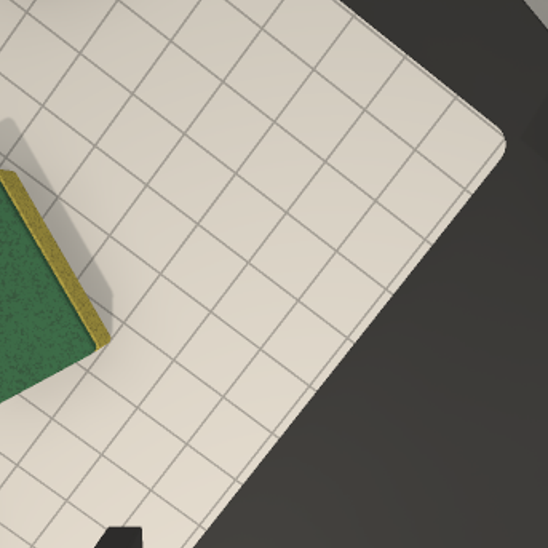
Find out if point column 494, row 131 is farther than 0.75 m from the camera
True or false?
False.
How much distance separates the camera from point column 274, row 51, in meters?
About 0.308 m from the camera.
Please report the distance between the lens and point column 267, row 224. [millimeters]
Around 317 mm.
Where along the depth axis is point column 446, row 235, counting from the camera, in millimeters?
313 mm, roughly.
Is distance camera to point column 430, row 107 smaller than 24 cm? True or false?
False.
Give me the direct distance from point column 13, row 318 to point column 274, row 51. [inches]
approx 7.4 in
